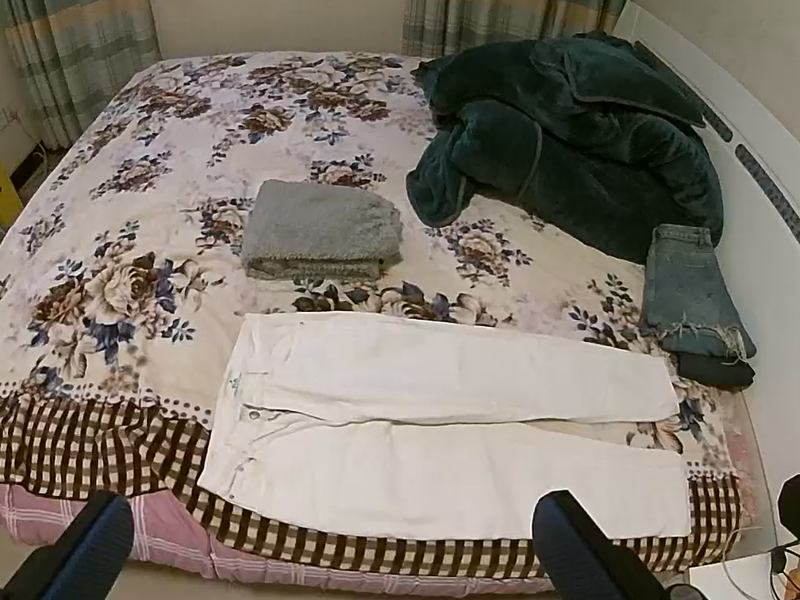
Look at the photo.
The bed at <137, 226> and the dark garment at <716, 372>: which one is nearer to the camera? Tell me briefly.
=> Going with the dark garment.
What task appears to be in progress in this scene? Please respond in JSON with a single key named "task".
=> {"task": "folding clothes"}
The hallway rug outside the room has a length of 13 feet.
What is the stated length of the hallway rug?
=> The stated length of the hallway rug is 13 feet.
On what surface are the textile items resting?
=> They are resting on a bed with a floral cover.
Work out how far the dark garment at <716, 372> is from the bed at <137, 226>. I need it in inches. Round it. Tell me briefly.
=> Roughly 53 inches.
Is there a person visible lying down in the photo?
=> No, there is not.
